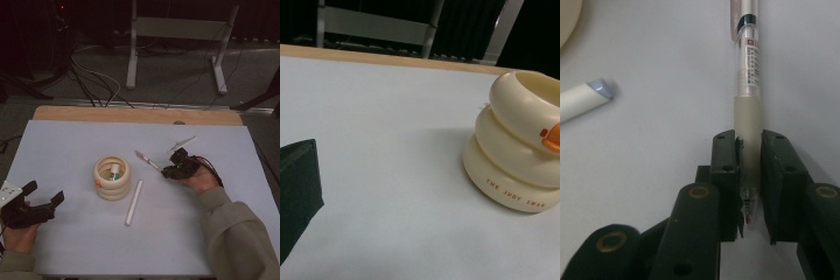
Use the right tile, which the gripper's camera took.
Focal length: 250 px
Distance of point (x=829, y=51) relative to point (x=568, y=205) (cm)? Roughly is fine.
The distance from point (x=568, y=205) to point (x=829, y=51) is 14 centimetres.
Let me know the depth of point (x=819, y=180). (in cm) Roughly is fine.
Point (x=819, y=180) appears at a camera distance of 10 centimetres.
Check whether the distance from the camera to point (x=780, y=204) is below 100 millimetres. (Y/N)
Y
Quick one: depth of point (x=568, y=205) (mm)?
Point (x=568, y=205) sits 120 millimetres from the camera.
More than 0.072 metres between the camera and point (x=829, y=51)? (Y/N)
Y
